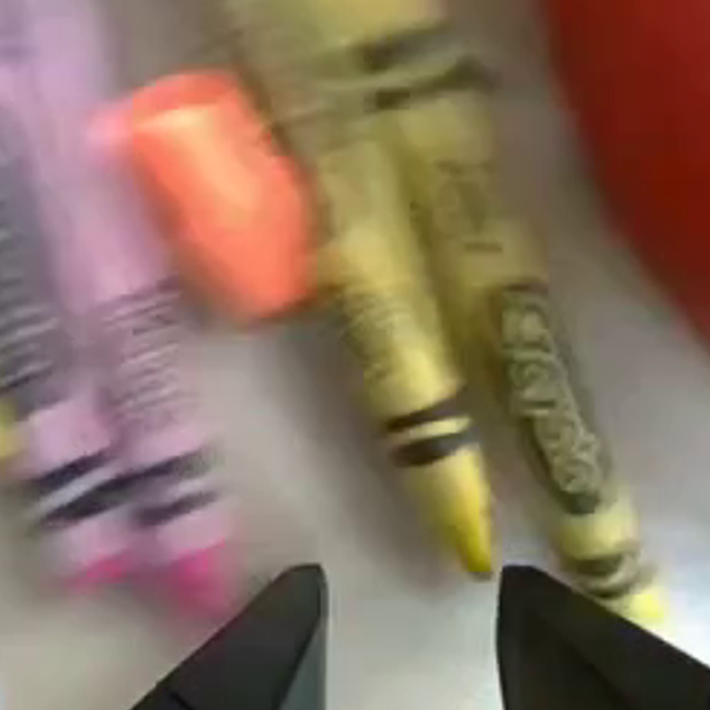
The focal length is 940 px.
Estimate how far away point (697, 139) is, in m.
0.08
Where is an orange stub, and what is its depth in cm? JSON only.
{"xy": [209, 191], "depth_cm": 8.8}
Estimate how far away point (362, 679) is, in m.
0.12
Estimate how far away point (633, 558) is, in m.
0.12
